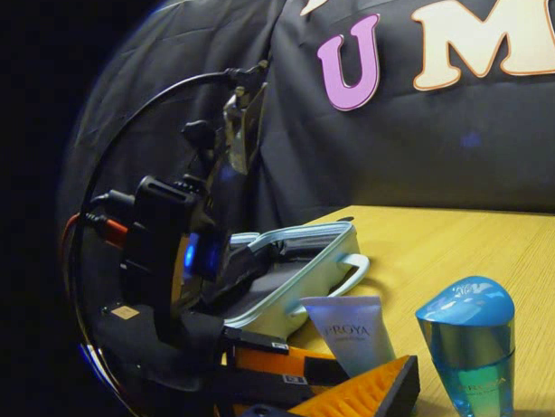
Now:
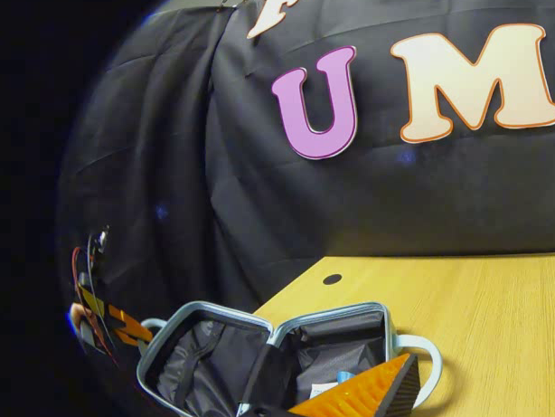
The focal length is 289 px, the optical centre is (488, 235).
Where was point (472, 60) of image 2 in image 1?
[482, 18]
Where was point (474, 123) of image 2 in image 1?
[480, 71]
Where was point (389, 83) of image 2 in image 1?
[409, 43]
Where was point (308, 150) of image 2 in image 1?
[341, 102]
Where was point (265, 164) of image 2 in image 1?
[308, 118]
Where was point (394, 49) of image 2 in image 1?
[414, 14]
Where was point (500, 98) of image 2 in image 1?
[507, 48]
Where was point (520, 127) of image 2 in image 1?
[527, 75]
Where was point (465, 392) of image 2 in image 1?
hidden
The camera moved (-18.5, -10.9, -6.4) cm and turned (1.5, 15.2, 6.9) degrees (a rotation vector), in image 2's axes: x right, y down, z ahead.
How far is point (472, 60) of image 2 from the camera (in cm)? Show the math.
Match in image 1: (482, 18)
Lens distortion: too large to triangulate
Estimated depth ~ 58.3 cm
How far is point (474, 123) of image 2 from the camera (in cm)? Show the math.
Match in image 1: (480, 71)
Lens distortion: too large to triangulate
Estimated depth ~ 63.5 cm
